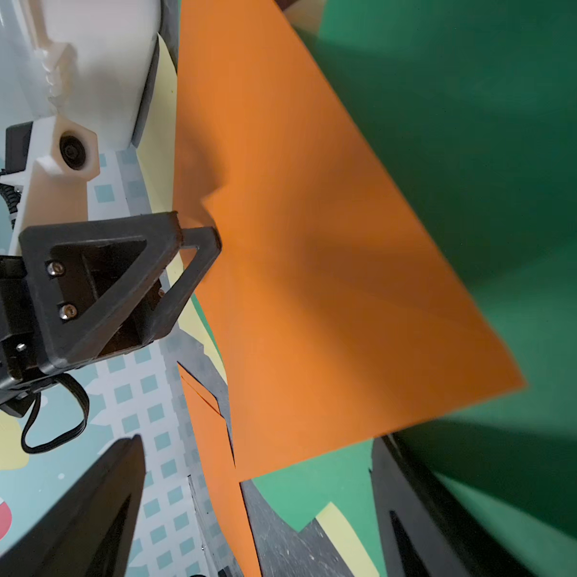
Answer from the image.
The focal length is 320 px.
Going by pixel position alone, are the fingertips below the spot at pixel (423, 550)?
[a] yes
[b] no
[b]
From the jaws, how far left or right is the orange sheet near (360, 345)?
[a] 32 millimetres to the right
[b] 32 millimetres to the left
[a]
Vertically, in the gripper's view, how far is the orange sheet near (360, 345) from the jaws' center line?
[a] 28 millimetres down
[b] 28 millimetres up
[b]
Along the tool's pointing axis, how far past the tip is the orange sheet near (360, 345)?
16 millimetres
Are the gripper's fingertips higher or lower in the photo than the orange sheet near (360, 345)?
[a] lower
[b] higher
[a]
